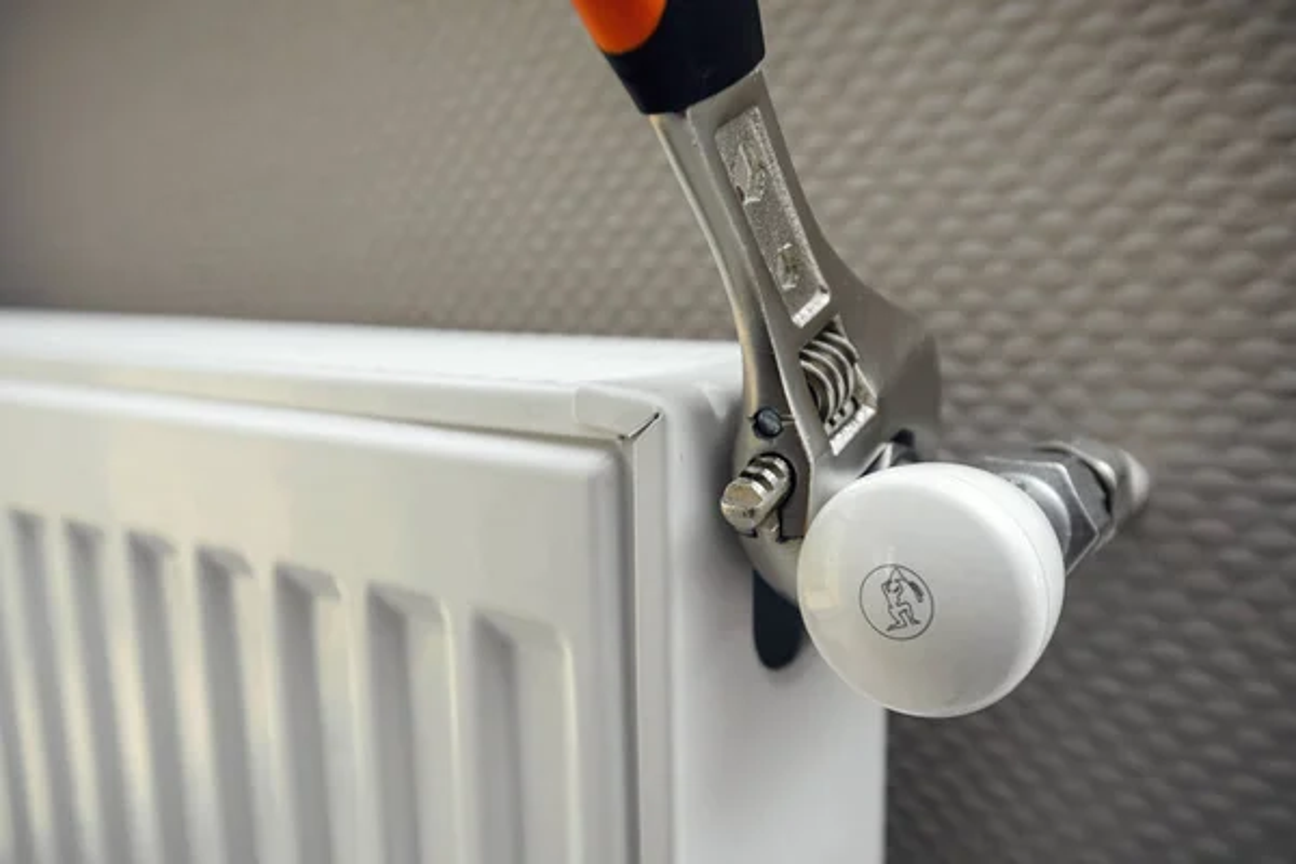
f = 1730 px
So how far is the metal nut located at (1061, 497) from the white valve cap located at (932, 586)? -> approximately 0.052 meters
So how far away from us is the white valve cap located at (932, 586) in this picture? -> approximately 0.273 meters
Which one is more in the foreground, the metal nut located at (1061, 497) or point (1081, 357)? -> the metal nut located at (1061, 497)
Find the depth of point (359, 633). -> approximately 0.339 meters
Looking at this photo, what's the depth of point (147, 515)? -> approximately 0.374 meters
